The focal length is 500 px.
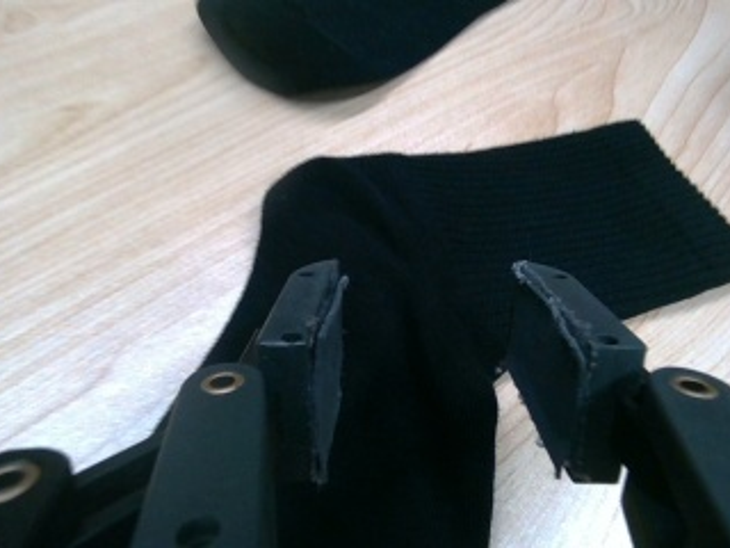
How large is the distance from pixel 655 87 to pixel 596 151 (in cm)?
6.2

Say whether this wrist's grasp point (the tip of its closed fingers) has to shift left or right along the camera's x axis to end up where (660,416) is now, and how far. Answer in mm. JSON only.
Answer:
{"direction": "right", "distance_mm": 24}

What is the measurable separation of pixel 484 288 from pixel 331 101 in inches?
3.88

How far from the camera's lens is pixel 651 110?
201mm

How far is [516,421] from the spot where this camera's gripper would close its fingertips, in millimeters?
41

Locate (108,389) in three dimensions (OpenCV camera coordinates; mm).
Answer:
(-64, 29, 125)

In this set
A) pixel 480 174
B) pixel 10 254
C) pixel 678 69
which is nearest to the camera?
pixel 10 254

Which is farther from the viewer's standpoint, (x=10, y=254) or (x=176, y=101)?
(x=176, y=101)

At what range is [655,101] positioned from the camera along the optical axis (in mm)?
205

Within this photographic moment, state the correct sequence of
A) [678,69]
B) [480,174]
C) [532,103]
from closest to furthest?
[480,174], [532,103], [678,69]

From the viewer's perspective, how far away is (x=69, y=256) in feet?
0.470

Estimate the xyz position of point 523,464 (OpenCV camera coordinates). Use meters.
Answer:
(0.040, 0.048, 0.123)

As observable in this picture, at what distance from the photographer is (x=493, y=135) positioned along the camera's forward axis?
0.606 ft

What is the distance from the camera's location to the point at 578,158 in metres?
0.178

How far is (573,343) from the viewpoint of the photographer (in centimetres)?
7.4

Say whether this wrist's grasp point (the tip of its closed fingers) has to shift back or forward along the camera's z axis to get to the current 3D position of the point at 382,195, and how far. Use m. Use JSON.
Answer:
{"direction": "forward", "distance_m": 0.038}

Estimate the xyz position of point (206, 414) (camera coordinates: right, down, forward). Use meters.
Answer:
(-0.020, 0.017, 0.062)

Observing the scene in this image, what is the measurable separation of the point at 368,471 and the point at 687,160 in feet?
0.573

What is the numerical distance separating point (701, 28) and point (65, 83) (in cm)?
28.6

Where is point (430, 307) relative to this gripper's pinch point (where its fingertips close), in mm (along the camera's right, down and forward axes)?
(3, 0, 7)

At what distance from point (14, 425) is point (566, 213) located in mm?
167

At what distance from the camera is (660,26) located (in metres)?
0.237

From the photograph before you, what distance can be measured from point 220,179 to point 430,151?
7.3 cm

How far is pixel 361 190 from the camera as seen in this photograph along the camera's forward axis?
14.8 cm

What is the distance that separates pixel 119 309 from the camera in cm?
13.6

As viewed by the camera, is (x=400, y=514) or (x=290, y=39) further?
(x=290, y=39)
